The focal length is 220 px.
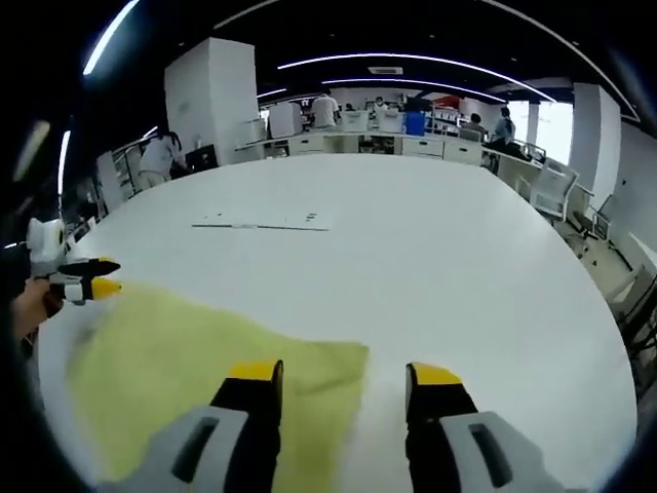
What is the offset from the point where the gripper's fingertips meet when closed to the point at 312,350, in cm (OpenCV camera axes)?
(-3.0, 0.8, 1.7)

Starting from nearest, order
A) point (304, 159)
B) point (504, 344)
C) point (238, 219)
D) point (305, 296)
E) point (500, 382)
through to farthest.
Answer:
point (500, 382), point (504, 344), point (305, 296), point (238, 219), point (304, 159)

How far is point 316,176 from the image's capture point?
1.673 ft

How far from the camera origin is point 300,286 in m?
0.207

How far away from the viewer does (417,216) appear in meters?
0.308

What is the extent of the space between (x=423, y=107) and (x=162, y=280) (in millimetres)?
5793

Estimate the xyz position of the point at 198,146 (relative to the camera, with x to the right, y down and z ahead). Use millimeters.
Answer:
(-1791, -1480, 2055)

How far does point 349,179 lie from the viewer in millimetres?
472

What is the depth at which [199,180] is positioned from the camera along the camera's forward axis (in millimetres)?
726

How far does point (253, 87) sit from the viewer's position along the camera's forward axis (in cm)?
231.3

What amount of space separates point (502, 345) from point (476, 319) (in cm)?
3.4

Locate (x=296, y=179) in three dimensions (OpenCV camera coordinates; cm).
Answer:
(-10.5, -20.5, 50.3)

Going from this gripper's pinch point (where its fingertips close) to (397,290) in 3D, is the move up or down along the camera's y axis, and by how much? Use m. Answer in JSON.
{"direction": "up", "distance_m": 0.029}

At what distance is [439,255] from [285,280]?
6.78 inches

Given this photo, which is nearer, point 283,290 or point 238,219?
point 283,290

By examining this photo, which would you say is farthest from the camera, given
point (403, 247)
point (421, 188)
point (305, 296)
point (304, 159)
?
point (304, 159)

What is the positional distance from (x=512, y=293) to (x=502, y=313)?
37 mm

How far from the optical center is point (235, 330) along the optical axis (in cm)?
15.7

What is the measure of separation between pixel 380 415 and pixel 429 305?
0.103 metres

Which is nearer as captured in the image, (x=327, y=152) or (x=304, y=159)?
(x=304, y=159)

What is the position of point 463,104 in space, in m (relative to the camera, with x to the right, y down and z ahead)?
(3.028, -3.814, 3.535)

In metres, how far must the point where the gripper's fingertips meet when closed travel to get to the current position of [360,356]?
0.019

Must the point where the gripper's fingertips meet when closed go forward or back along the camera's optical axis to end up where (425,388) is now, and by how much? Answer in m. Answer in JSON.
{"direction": "back", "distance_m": 0.055}

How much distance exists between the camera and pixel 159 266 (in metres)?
0.254

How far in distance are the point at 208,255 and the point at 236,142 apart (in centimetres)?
268.5

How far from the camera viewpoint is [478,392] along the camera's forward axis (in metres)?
0.103

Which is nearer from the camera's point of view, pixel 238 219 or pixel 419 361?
pixel 419 361
